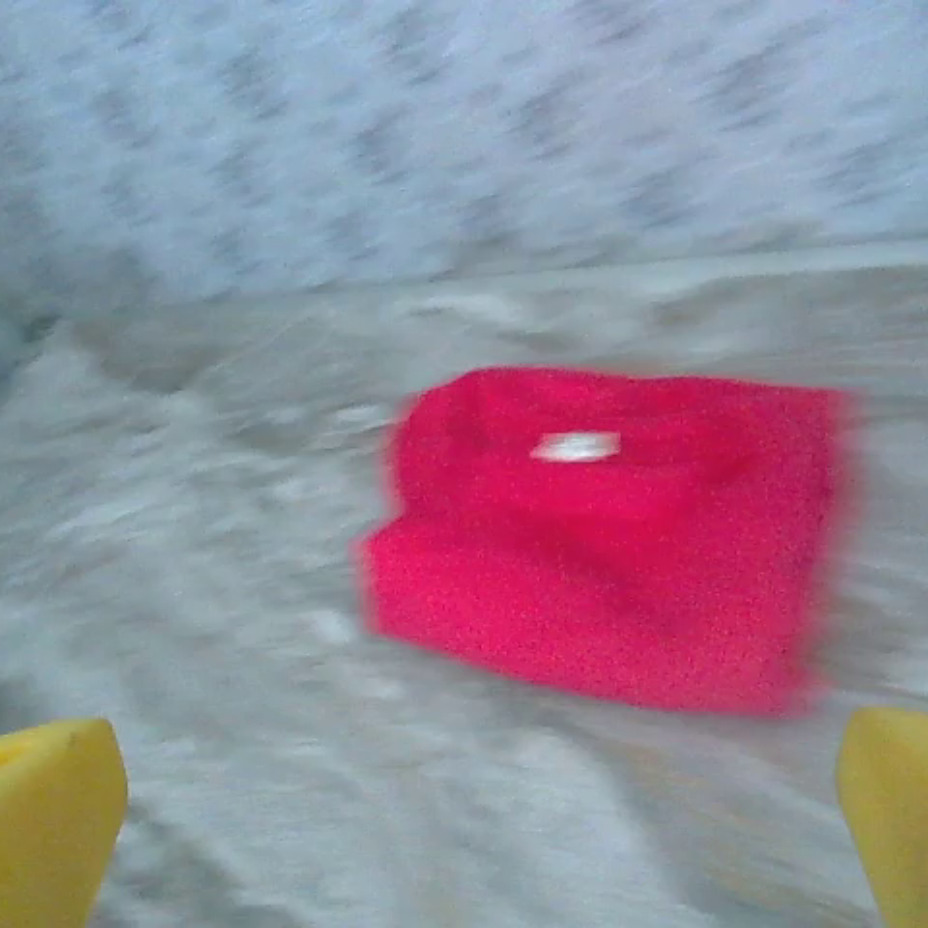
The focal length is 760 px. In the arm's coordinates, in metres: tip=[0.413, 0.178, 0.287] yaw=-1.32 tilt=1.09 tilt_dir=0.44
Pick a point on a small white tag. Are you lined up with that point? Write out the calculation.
Small white tag: at (575, 447)
Going straight down, the gripper lands at: (714, 915)
Error right in the picture ≈ -0.028 m
Error up in the picture ≈ 0.213 m
Picture right, in the arm's axes = (cos(yaw), sin(yaw)) = (cos(-1.32), sin(-1.32)) = (0.248, -0.969)
Picture up, in the arm's axes = (-sin(yaw), cos(yaw)) = (0.969, 0.248)
Move = error right * picture right + error up * picture up = -0.028 * (0.248, -0.969) + 0.213 * (0.969, 0.248) = (0.199, 0.080) m
Target = tip + move = (0.413, 0.178) + (0.199, 0.080) = (0.612, 0.258) m
Distance to move = sqrt(0.199^2 + 0.080^2) = 0.214 m
Lined up (within 0.02 m)? 0.214 >= 0.02, so no
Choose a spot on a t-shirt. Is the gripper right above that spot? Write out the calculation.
T-shirt: at (617, 532)
Going straight down, the gripper lands at: (714, 915)
Error right in the picture ≈ -0.013 m
Error up in the picture ≈ 0.160 m
Picture right, in the arm's axes = (cos(yaw), sin(yaw)) = (cos(-1.32), sin(-1.32)) = (0.248, -0.969)
Picture up, in the arm's axes = (-sin(yaw), cos(yaw)) = (0.969, 0.248)
Move = error right * picture right + error up * picture up = -0.013 * (0.248, -0.969) + 0.160 * (0.969, 0.248) = (0.152, 0.052) m
Target = tip + move = (0.413, 0.178) + (0.152, 0.052) = (0.565, 0.230) m
Distance to move = sqrt(0.152^2 + 0.052^2) = 0.161 m
Lined up (within 0.02 m)? 0.161 >= 0.02, so no
